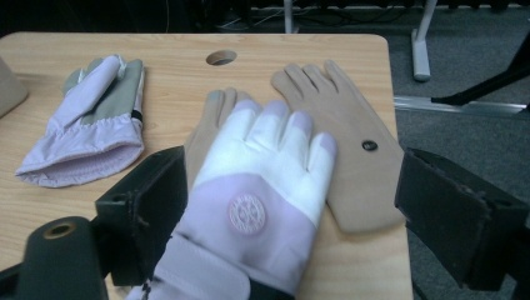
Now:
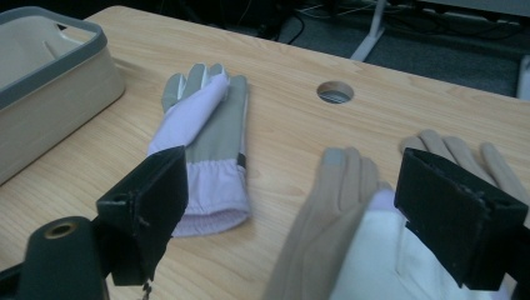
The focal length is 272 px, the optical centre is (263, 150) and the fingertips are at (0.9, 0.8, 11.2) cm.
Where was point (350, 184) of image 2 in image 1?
[226, 109]
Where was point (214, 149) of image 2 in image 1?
[111, 111]
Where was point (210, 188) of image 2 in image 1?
[105, 134]
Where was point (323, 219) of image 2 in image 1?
[203, 136]
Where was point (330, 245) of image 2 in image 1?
[206, 149]
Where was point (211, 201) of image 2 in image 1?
[105, 141]
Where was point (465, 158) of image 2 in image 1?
[315, 74]
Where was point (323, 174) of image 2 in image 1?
[205, 109]
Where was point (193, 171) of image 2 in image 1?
[90, 129]
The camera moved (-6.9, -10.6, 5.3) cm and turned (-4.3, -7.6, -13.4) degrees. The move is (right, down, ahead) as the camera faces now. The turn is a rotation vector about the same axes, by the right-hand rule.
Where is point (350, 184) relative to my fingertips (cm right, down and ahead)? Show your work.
In image 1: (226, 109)
Lens distortion: small
Without the rotation = (226, 109) rotated by (4.3, 7.6, 13.4) degrees = (275, 85)
Disparity in y = 85 - 184 = -99 px
Pixels from centre = 85 - 150 = -65 px
Depth = (focal length × move down - pixels from centre × move ahead) / disparity = (272 × (-10.6) - (-65) × 5.3) / (-99) = (-2883.2 - (-344.5)) / (-99) = -2538.7 / (-99) = 25.6 cm
Right of the camera = (x - centre x) × depth / focal length = (350 - 263) × 25.6 / 272 = 8.2 cm
Down from the camera = (y - centre y) × depth / focal length = (184 - 150) × 25.6 / 272 = 3.2 cm
From the fingertips = (right, down, depth) - fingertips = (8.2, 3.2, 25.6) - (0.9, 0.8, 11.2) = (7.3, 2.4, 14.4) cm
If I closed now, would that point be between the fingertips? no
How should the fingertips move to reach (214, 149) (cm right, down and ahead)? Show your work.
In image 1: (111, 111)
Lens distortion: small
Without the rotation = (111, 111) rotated by (4.3, 7.6, 13.4) degrees = (167, 64)
Disparity in y = 64 - 149 = -85 px
Pixels from centre = 64 - 150 = -86 px
Depth = (focal length × move down - pixels from centre × move ahead) / disparity = (272 × (-10.6) - (-86) × 5.3) / (-85) = (-2883.2 - (-455.8)) / (-85) = -2427.4 / (-85) = 28.6 cm
Right of the camera = (x - centre x) × depth / focal length = (214 - 263) × 28.6 / 272 = -5.2 cm
Down from the camera = (y - centre y) × depth / focal length = (149 - 150) × 28.6 / 272 = -0.1 cm
From the fingertips = (right, down, depth) - fingertips = (-5.2, -0.1, 28.6) - (0.9, 0.8, 11.2) = (-6.1, -0.9, 17.4) cm
If I closed now, would that point be between the fingertips? no
